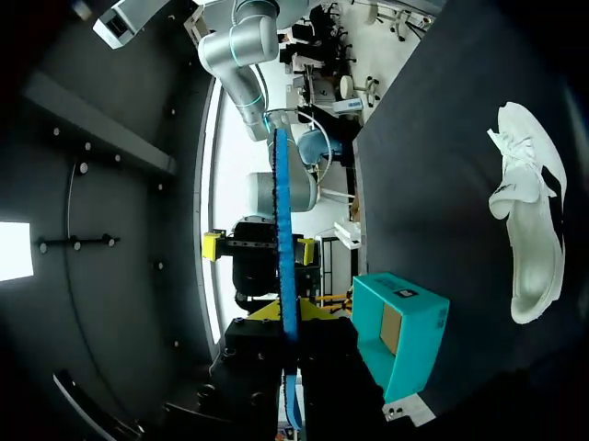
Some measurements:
Relative to the camera, the surface at (157, 239) is deeper than the surface at (404, 331) by 235 centimeters.
The distance separating the surface at (176, 88) and the surface at (157, 239) is roughly 293 centimeters.
Measured from the camera, the surface at (355, 207) is 269 centimeters away.
